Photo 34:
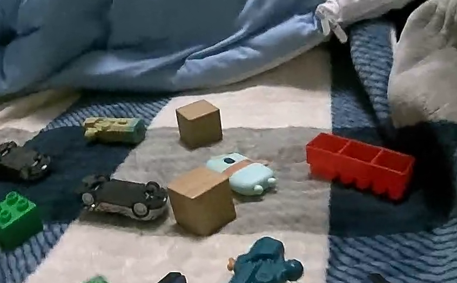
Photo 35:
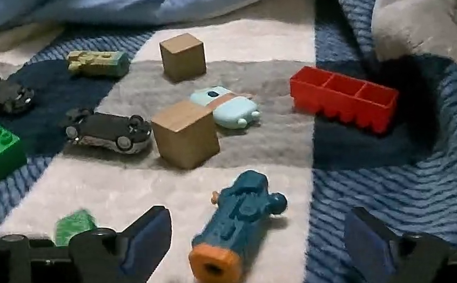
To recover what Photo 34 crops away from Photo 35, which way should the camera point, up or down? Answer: down
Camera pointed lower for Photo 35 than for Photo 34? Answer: yes
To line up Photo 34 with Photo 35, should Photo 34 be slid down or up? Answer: up
